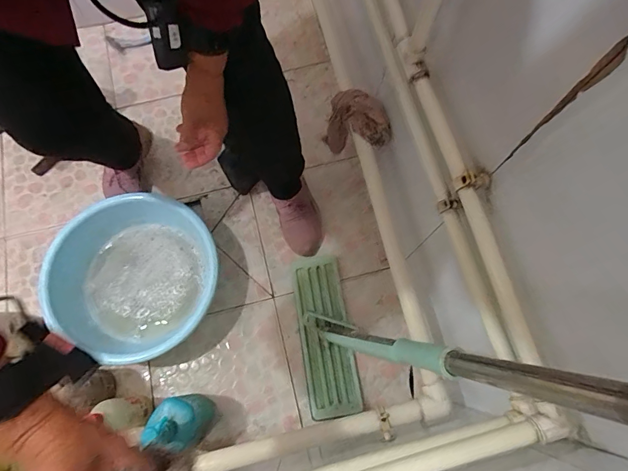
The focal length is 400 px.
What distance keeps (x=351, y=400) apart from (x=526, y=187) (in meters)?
0.61

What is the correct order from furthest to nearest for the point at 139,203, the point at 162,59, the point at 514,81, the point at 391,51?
the point at 139,203 > the point at 391,51 > the point at 162,59 > the point at 514,81

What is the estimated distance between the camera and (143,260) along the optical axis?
922 millimetres

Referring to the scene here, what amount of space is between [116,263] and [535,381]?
89.5 cm

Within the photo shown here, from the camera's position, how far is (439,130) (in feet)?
1.58

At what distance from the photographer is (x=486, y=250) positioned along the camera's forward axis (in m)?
0.44

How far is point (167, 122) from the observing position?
1035 millimetres

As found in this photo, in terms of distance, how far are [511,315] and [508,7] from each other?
303mm

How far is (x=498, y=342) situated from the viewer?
480mm

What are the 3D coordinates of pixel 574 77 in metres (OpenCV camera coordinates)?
(0.202, -0.122, 0.308)

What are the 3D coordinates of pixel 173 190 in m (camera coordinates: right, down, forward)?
(-0.349, -0.111, 0.984)

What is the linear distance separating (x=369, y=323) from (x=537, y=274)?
55.9cm

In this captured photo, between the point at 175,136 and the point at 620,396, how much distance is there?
1.02m

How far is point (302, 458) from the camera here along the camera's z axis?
83.2cm

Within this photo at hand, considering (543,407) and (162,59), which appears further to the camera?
(162,59)

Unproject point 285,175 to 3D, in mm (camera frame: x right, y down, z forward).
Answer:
(-62, -131, 868)

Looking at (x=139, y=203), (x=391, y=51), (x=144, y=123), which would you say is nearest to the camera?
(x=391, y=51)

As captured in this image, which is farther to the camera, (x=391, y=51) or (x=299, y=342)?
(x=299, y=342)

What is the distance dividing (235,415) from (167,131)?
71.3cm

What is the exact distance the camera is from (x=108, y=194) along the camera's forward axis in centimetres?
93.7

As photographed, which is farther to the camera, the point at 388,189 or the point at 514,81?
the point at 388,189

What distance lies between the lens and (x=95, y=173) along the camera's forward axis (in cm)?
101.2

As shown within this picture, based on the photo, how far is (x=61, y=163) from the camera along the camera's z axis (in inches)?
39.30
